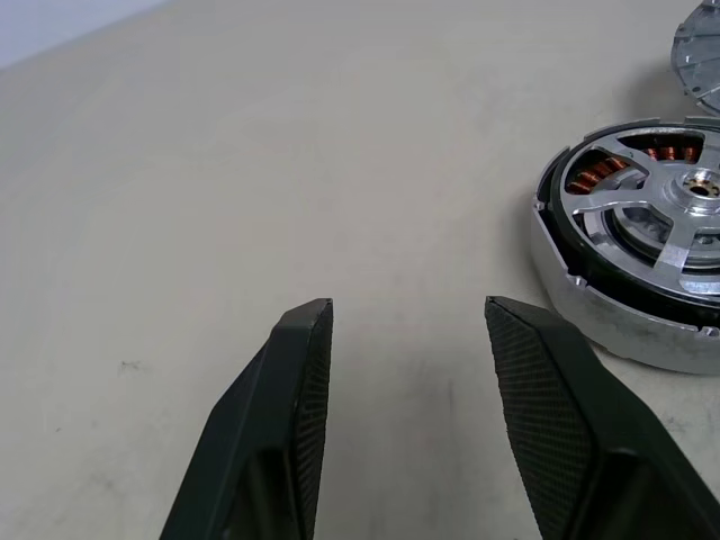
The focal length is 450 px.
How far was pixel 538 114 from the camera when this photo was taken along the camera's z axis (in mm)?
211

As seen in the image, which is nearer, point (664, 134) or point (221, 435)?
point (221, 435)

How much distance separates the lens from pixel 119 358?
0.527 feet

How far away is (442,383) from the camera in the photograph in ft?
0.41

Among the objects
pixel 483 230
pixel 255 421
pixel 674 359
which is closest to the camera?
pixel 255 421

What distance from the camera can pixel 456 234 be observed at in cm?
17.2

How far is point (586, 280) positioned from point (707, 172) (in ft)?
0.18

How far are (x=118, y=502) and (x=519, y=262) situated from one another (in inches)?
5.96

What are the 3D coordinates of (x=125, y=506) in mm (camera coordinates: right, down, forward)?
(-68, 68, 127)

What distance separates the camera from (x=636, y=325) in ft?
0.40

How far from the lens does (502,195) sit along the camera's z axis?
182 mm

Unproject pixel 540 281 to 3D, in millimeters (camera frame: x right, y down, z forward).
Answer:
(63, 3, 155)

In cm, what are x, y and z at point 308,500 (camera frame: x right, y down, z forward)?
(-0.8, 3.6, 6.9)

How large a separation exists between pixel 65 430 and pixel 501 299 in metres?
0.15

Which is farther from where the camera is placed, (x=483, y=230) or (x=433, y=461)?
(x=483, y=230)

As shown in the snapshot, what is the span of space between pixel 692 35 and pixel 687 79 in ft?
0.08

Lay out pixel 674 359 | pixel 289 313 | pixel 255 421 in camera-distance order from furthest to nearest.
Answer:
pixel 674 359 > pixel 289 313 > pixel 255 421

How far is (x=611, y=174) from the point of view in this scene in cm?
15.2

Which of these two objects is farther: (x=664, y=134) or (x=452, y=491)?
(x=664, y=134)

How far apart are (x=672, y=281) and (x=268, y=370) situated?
11.1 centimetres

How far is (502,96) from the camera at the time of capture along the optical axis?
22.4 centimetres

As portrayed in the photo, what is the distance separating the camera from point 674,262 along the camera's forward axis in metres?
0.12
